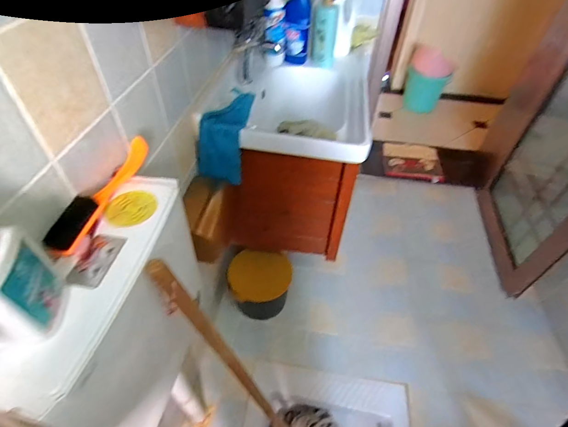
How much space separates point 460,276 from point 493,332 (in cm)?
28.2

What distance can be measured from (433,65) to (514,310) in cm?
148.9

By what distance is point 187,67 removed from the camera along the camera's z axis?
2.535 ft

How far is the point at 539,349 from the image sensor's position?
4.453ft

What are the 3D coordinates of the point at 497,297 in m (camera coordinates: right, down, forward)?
(0.977, 0.383, 1.480)

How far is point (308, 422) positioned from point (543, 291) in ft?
3.610

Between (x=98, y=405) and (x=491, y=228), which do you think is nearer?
(x=98, y=405)

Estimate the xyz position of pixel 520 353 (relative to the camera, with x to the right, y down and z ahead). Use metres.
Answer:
(0.961, 0.567, 1.311)

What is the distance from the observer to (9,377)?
0.331m

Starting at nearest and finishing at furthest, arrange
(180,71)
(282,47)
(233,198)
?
(180,71), (233,198), (282,47)

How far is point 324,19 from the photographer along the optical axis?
112.6cm

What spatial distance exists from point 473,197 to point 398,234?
520 millimetres

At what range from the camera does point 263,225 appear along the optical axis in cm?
113.6

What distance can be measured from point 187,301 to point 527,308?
1.524 meters

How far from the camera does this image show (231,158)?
896 mm

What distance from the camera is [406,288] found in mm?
1580

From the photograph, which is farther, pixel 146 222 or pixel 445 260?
pixel 445 260

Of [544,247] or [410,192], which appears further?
[410,192]

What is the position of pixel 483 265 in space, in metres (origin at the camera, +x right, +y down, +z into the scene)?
(0.973, 0.252, 1.575)

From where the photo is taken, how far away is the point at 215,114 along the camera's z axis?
34.19 inches

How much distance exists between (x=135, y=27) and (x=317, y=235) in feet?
2.632

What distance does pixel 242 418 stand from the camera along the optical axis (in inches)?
42.74

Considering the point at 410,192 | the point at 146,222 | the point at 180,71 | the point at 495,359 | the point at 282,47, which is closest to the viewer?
the point at 146,222
